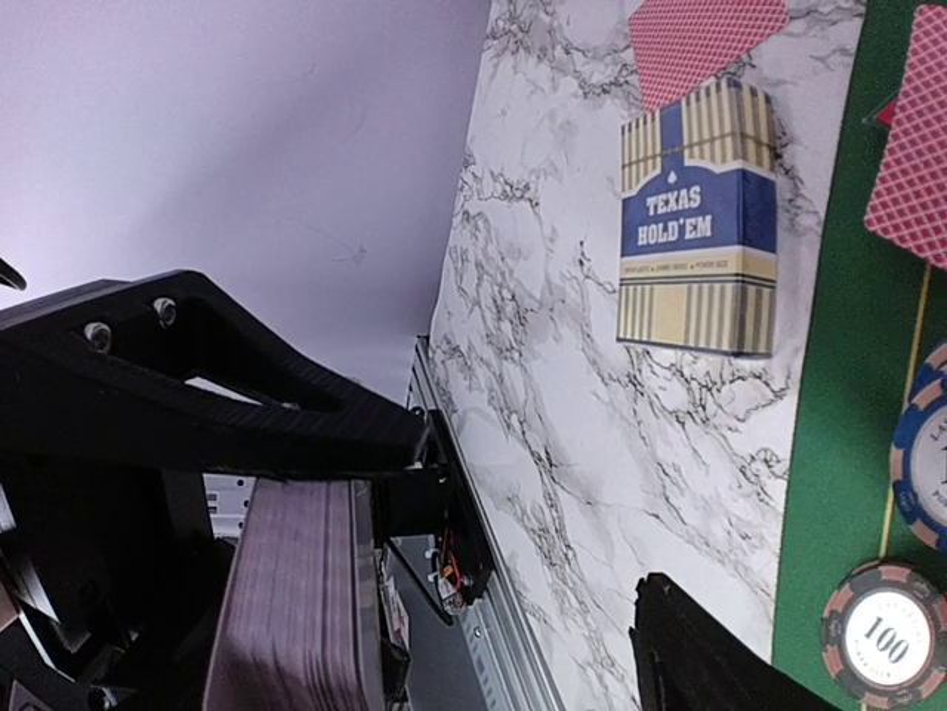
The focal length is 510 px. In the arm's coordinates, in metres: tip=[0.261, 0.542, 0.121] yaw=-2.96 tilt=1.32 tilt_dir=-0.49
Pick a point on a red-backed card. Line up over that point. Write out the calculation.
Red-backed card: at (685, 40)
Going straight down, the gripper lands at: (794, 538)
Offset right in the picture ≈ -0.010 m
Offset up in the picture ≈ 0.192 m
Picture right, in the arm's axes = (cos(yaw), sin(yaw)) = (cos(-2.96), sin(-2.96)) = (-0.984, -0.181)
Picture up, in the arm's axes = (-sin(yaw), cos(yaw)) = (0.181, -0.984)
Move = offset right * picture right + offset up * picture up = -0.010 * (-0.984, -0.181) + 0.192 * (0.181, -0.984) = (0.045, -0.187) m
Target = tip + move = (0.261, 0.542) + (0.045, -0.187) = (0.306, 0.355) m
Length of the move = sqrt(0.045^2 + (-0.187)^2) = 0.192 m
Lined up to begin with (within 0.02 m)? 0.192 >= 0.02, so no
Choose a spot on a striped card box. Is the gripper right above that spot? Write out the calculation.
Striped card box: at (699, 178)
Going straight down, the gripper lands at: (794, 538)
Offset right in the picture ≈ -0.007 m
Offset up in the picture ≈ 0.116 m
Picture right, in the arm's axes = (cos(yaw), sin(yaw)) = (cos(-2.96), sin(-2.96)) = (-0.984, -0.181)
Picture up, in the arm's axes = (-sin(yaw), cos(yaw)) = (0.181, -0.984)
Move = offset right * picture right + offset up * picture up = -0.007 * (-0.984, -0.181) + 0.116 * (0.181, -0.984) = (0.028, -0.113) m
Target = tip + move = (0.261, 0.542) + (0.028, -0.113) = (0.289, 0.429) m
Length of the move = sqrt(0.028^2 + (-0.113)^2) = 0.116 m
Lined up (within 0.02 m)? 0.116 >= 0.02, so no
